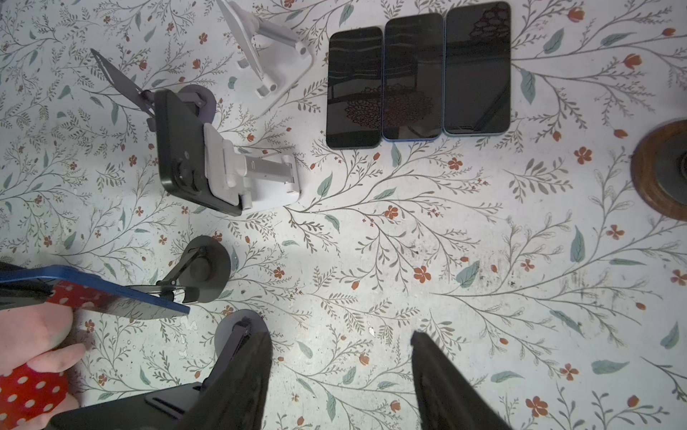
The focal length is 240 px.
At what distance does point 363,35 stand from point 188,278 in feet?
1.269

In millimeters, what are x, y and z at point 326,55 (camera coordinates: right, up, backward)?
(-20, 196, -329)

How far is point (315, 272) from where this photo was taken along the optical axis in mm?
306

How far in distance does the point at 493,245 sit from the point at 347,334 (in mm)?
192

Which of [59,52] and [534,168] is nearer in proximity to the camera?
[534,168]

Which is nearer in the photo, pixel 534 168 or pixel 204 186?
pixel 204 186

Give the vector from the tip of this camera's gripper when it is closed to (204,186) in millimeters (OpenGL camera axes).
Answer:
(-113, 68, -106)

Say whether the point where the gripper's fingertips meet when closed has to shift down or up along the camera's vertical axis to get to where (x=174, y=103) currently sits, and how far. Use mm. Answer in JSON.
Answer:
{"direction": "up", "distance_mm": 120}

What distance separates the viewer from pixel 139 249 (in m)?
0.366

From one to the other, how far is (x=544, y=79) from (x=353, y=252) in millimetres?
286

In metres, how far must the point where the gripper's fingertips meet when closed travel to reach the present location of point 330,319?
0.217

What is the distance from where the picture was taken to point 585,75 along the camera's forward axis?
10.32 inches

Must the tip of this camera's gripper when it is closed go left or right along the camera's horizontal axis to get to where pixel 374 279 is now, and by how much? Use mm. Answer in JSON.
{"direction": "right", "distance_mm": 40}

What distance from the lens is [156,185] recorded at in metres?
0.369

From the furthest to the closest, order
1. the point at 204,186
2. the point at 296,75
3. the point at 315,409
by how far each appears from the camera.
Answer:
the point at 296,75 > the point at 315,409 > the point at 204,186

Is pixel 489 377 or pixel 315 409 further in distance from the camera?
pixel 315 409

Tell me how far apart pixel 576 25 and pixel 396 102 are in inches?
8.25

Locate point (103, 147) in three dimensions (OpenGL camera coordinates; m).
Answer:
(-0.397, 0.094, -0.399)

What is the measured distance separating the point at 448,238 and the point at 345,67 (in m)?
0.238

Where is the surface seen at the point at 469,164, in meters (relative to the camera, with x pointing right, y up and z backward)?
(0.149, 0.048, -0.278)

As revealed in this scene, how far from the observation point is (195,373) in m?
0.328

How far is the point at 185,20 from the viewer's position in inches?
15.21

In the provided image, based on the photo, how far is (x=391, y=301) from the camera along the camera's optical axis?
28.3cm

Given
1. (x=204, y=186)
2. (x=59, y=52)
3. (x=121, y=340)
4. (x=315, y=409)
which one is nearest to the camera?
(x=204, y=186)

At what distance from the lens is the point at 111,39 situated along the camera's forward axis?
41.7 centimetres

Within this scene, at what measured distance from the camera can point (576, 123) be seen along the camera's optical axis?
260mm

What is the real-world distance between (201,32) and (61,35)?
1.012 ft
